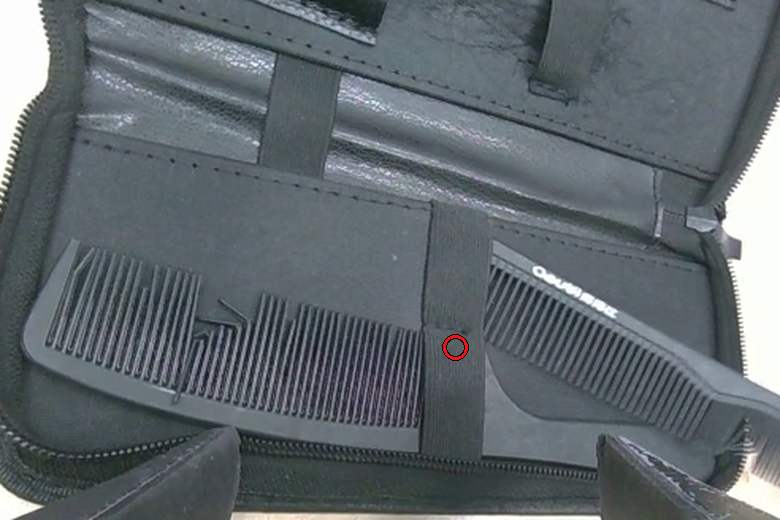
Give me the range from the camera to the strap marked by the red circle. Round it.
About 18cm

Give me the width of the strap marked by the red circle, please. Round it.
About 2cm

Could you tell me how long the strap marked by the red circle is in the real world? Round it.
About 8cm

